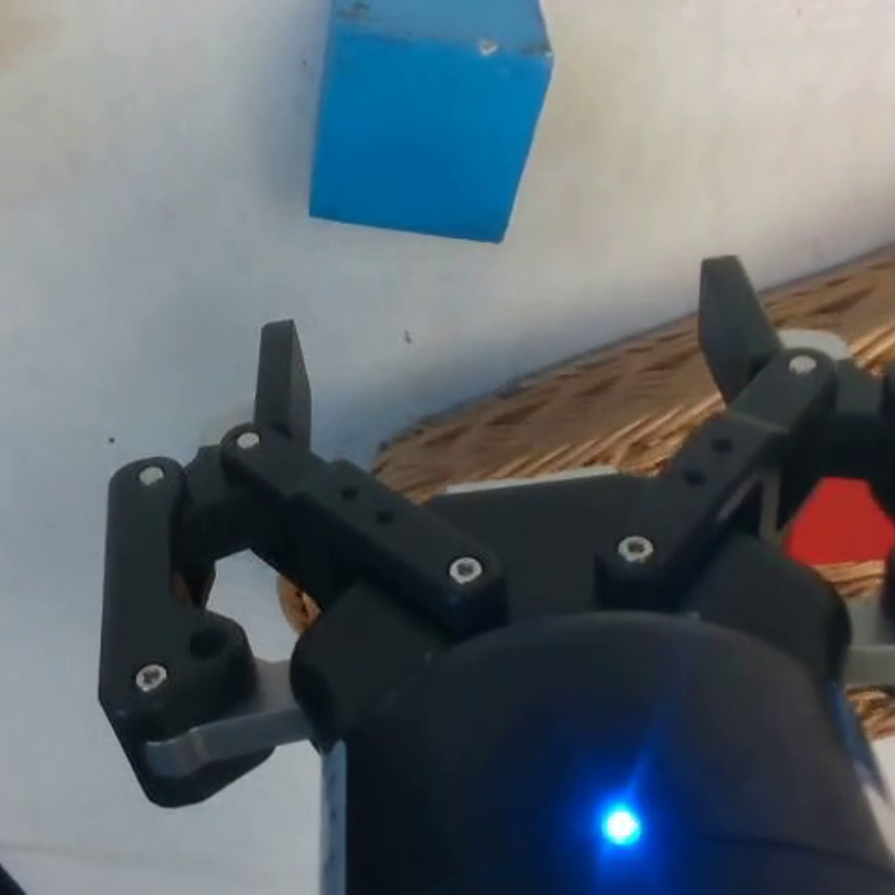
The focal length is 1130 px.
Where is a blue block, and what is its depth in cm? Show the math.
Pixel: (427, 118)
Endpoints: (318, 97), (535, 124)
Apparent span = sqrt((535 - 318)^2 + (124 - 97)^2) = 219 px
Real span: about 5.0 cm
Depth = focal length * real span / apparent span = 1130 * 5.0 / 219 = 25.8 cm
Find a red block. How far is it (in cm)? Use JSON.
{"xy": [841, 523], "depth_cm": 32.7}
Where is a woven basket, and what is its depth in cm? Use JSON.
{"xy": [582, 403], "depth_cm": 34.4}
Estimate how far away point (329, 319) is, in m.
0.365
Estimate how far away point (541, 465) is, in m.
0.319
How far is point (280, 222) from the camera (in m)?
0.341
